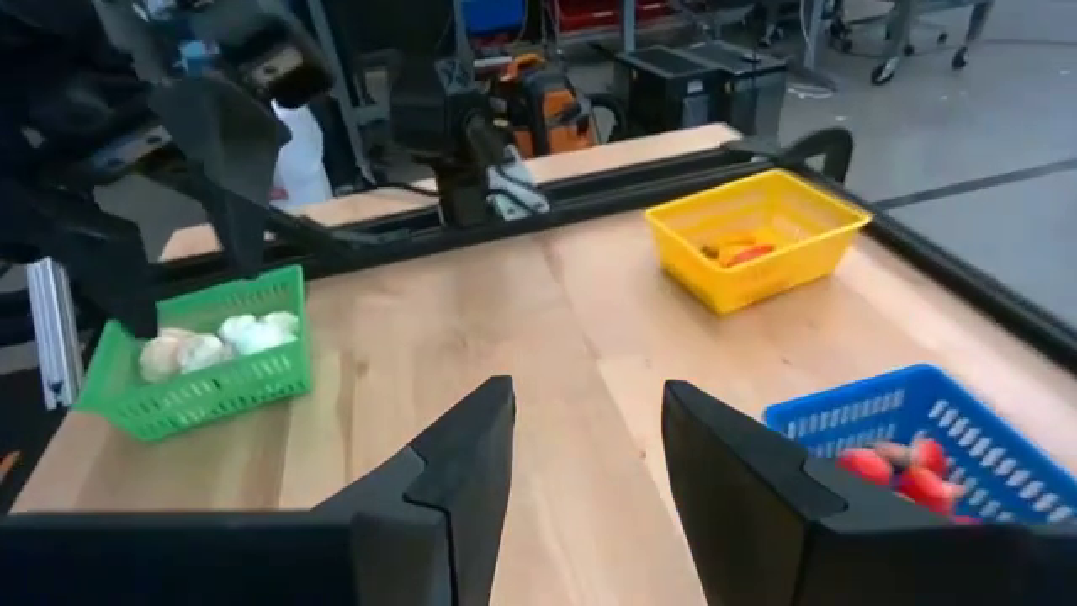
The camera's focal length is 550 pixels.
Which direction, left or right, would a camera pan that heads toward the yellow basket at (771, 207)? Right
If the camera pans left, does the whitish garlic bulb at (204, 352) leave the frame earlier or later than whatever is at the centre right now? Later
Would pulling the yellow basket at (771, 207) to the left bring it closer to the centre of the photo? Yes
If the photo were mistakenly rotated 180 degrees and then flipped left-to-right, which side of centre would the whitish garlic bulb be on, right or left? Left
